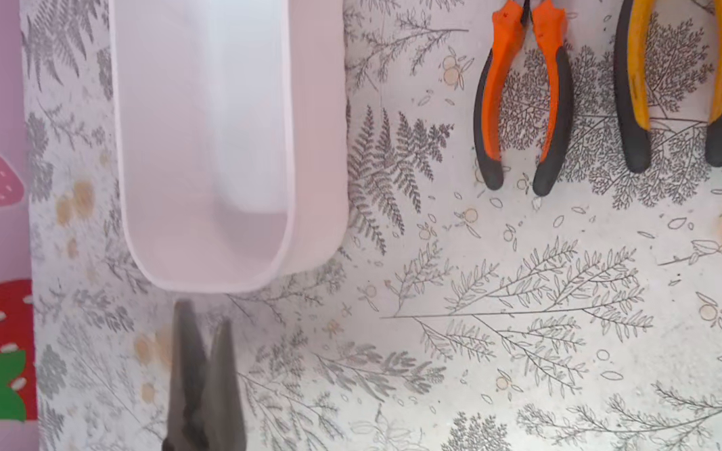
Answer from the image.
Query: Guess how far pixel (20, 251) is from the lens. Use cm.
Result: 66.3 cm
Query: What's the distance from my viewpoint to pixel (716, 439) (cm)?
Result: 18.7 cm
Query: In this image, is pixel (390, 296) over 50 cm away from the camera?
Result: no
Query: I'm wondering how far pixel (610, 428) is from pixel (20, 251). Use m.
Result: 0.705 m
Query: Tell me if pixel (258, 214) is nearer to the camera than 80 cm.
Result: yes
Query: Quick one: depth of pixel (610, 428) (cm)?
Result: 21.9 cm
